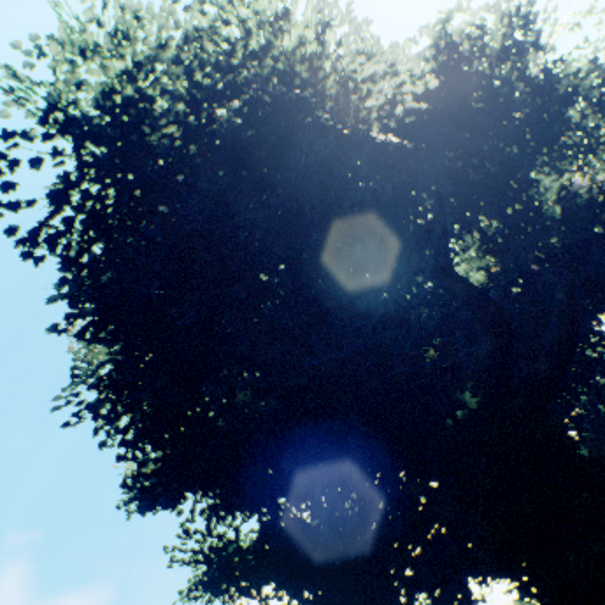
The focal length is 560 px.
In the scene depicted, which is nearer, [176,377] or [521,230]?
[176,377]

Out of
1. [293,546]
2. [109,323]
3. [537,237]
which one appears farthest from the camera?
[293,546]

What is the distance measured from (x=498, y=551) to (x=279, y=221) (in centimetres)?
1195

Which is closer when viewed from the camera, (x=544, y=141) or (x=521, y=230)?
(x=544, y=141)

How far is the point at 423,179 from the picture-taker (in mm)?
19569

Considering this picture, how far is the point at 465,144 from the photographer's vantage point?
1717 centimetres

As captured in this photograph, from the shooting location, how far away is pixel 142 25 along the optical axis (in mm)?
18204

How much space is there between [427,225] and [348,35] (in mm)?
6018

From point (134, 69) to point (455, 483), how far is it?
54.2ft

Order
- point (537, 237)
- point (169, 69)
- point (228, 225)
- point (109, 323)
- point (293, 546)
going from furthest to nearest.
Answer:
point (293, 546), point (537, 237), point (169, 69), point (109, 323), point (228, 225)

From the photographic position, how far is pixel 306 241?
56.8 ft

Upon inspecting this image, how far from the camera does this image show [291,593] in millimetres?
18312

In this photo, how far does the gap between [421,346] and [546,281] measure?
6036 mm

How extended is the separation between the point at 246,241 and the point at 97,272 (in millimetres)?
3861

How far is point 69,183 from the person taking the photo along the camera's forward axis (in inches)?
550

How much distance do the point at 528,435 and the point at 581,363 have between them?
5.42 metres

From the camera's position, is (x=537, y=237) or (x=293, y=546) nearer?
(x=537, y=237)

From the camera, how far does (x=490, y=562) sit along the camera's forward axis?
54.3ft

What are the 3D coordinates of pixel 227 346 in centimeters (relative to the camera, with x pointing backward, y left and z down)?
(-1820, 236, 147)

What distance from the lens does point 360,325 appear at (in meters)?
20.2

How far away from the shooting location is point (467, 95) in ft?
57.5

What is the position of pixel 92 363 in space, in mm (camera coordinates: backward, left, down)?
(-28492, 10273, 3154)

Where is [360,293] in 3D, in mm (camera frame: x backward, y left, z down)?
(-18586, -1965, -233)
